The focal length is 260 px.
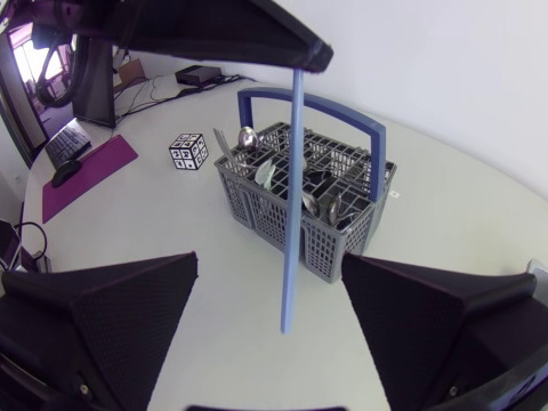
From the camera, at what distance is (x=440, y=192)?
0.434m

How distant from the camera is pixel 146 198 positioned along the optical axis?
517 millimetres

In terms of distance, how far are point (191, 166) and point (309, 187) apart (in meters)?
0.347

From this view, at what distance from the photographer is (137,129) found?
0.783m

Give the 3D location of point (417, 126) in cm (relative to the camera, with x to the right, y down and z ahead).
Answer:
(38.4, -20.8, 59.5)

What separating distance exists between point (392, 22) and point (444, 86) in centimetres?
20.0

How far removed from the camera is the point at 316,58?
9.4 cm

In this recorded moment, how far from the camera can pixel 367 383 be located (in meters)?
0.240

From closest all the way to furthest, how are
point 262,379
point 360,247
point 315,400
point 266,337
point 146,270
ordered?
point 146,270 < point 315,400 < point 262,379 < point 266,337 < point 360,247

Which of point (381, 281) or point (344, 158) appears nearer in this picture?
point (381, 281)

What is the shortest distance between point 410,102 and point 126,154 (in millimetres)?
802

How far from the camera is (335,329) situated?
29.7 centimetres

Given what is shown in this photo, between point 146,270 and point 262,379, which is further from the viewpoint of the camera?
point 262,379

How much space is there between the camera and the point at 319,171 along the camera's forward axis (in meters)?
0.304

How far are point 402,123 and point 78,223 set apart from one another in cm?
86.8

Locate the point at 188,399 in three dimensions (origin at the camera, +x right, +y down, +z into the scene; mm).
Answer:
(-104, 242, 243)

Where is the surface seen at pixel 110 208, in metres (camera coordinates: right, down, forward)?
(-0.373, 0.011, 0.508)

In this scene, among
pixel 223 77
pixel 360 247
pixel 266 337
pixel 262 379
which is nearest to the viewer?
pixel 262 379

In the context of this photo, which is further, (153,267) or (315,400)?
(315,400)

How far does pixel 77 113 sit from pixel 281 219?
4.362 ft

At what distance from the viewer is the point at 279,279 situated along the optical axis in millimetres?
359

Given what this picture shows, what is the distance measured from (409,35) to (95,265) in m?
0.838

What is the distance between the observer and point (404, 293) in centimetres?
6.4
